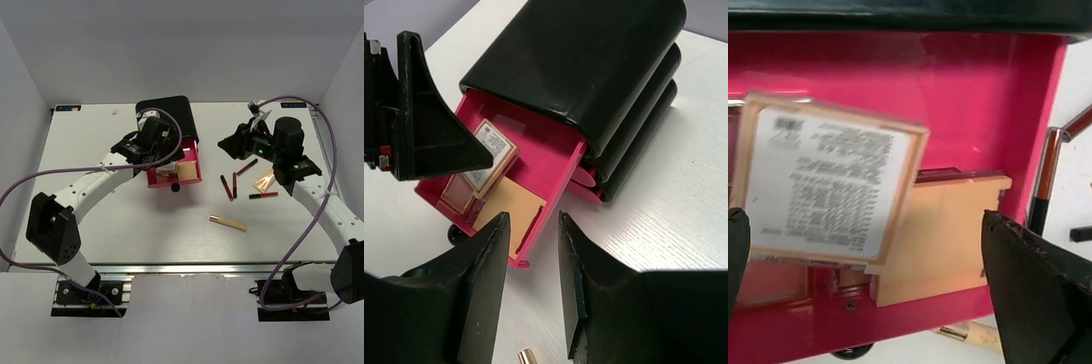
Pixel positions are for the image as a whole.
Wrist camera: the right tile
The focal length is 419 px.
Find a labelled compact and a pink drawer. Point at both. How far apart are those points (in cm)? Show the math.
Labelled compact: pixel (828, 184), depth ≈ 17.1 cm
Pink drawer: pixel (993, 83), depth ≈ 20.3 cm
Difference across the image ≈ 9.0 cm
Depth difference = 20.3 − 17.1 = 3.2 cm
Straight-line distance = √(difference across the image² + depth difference²) = √(9.0² + 3.2²) = 9.6 cm
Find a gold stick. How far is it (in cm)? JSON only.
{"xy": [977, 336], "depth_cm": 37.6}
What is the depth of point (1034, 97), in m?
0.192
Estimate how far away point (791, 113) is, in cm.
15.4
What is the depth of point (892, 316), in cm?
20.9
